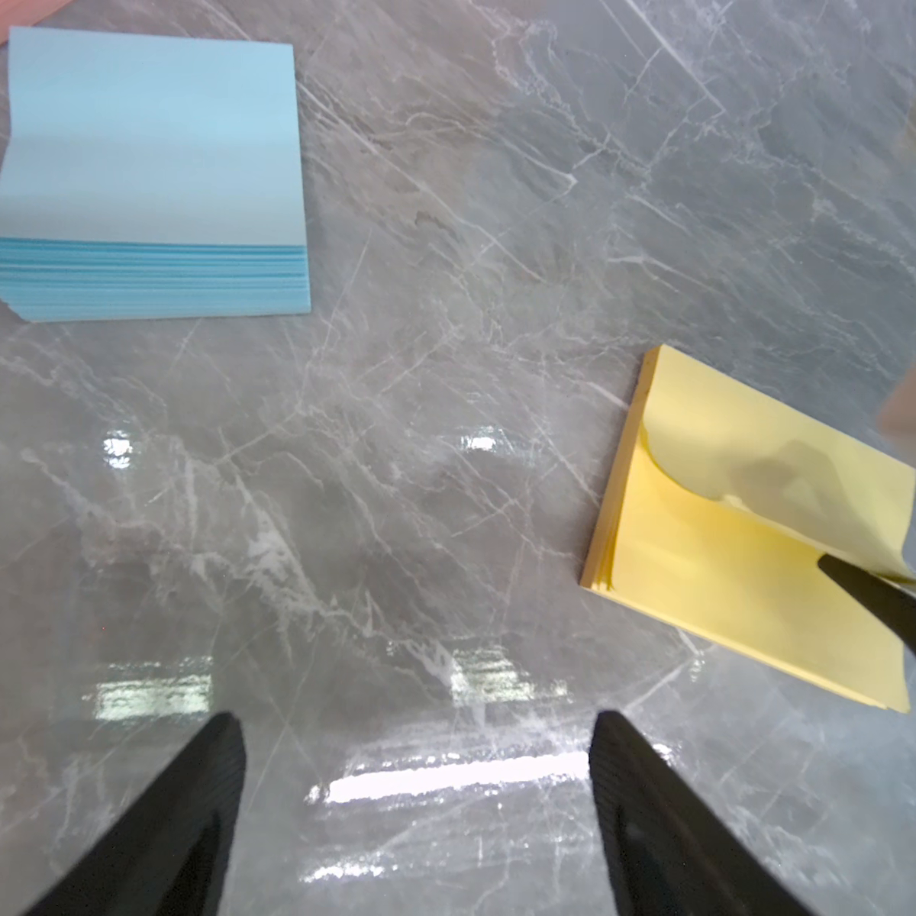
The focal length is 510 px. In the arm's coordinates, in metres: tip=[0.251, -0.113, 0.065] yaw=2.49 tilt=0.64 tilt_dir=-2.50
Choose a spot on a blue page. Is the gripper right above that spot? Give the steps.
Blue page: at (154, 135)
Going straight down, the gripper lands at: (383, 667)
Gap right in the image ≈ -0.067 m
Gap up in the image ≈ 0.139 m
Image right, in the arm's axes = (cos(yaw), sin(yaw)) = (cos(2.49), sin(2.49)) = (-0.795, 0.606)
Image up, in the arm's axes = (-sin(yaw), cos(yaw)) = (-0.606, -0.795)
Move = gap right * image right + gap up * image up = -0.067 * (-0.795, 0.606) + 0.139 * (-0.606, -0.795) = (-0.031, -0.151) m
New position = tip + move = (0.251, -0.113) + (-0.031, -0.151) = (0.220, -0.264) m
Length of the move = sqrt((-0.031)^2 + (-0.151)^2) = 0.154 m
Lined up (within 0.02 m)? 0.154 >= 0.02, so no
